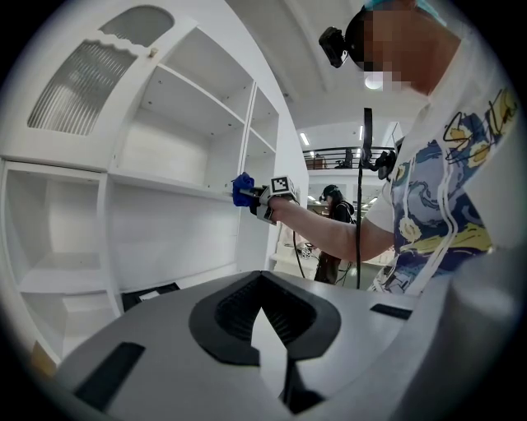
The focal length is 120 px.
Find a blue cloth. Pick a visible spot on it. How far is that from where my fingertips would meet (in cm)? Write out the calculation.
Where the fingertips would meet: pixel (270, 267), depth ≈ 11.0 cm
Blue cloth: pixel (244, 182), depth ≈ 42.6 cm
Forward = object depth − fingertip depth = 42.6 − 11.0 = 31.6 cm
Right of the fingertips ≈ -7.0 cm
Down from the fingertips ≈ -15.4 cm
Distance = √(forward² + right² + down²) = √(31.6² + (-7.0)² + (-15.4)²) = 35.8 cm
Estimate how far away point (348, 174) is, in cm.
360.8
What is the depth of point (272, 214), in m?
0.394
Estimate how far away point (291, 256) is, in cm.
129.0
